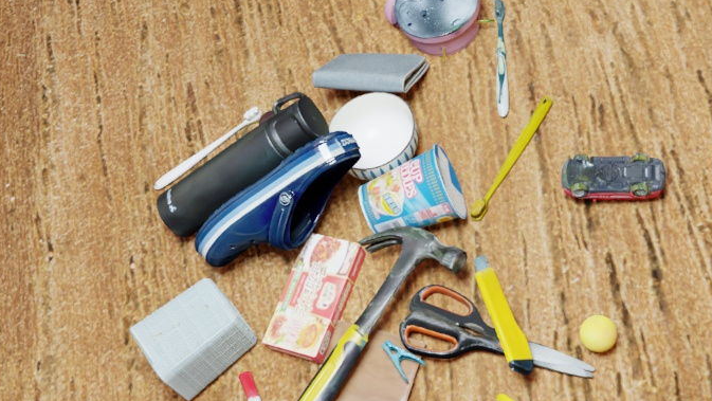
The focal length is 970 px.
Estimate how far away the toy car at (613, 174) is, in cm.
114.5
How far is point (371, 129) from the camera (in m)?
1.21
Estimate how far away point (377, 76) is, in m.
1.28
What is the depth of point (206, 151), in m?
1.33
